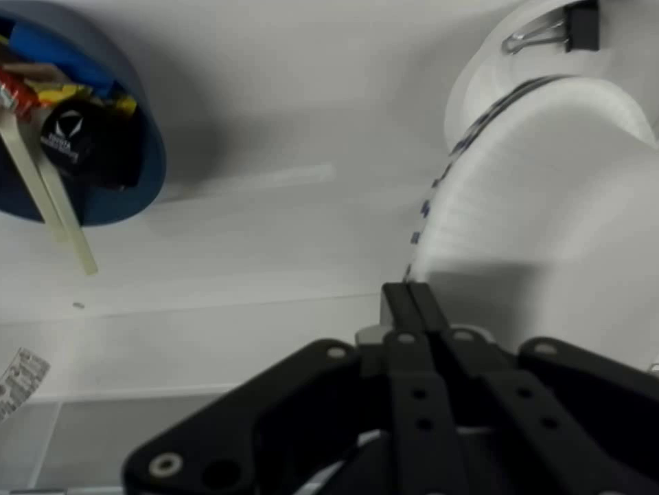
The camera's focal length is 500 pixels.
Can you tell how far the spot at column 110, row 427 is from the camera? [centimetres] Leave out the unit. 54.8
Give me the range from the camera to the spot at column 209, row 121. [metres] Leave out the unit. 0.398
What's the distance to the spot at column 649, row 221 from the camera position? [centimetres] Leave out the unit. 17.6
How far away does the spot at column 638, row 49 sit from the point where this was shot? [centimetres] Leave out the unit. 33.7
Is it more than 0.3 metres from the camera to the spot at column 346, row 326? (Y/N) Y.
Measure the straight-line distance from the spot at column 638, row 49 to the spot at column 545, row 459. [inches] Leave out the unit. 13.7
